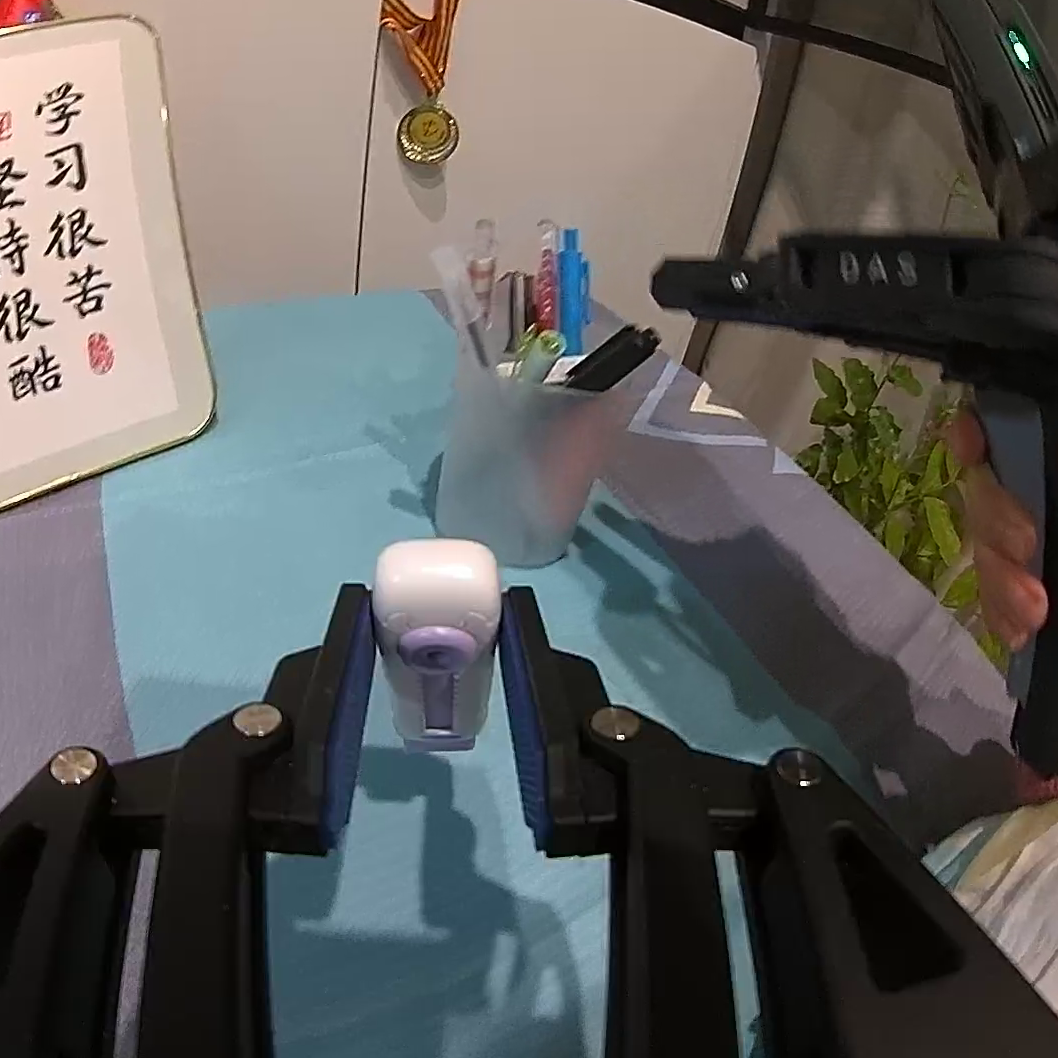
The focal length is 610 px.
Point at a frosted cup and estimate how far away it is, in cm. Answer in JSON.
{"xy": [527, 449], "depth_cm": 23.1}
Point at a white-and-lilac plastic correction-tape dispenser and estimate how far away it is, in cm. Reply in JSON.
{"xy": [438, 593], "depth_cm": 10.7}
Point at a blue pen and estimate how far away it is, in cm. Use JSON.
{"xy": [571, 264], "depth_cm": 25.5}
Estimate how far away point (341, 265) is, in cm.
64.3
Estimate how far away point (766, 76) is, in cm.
65.5
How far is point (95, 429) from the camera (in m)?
0.27
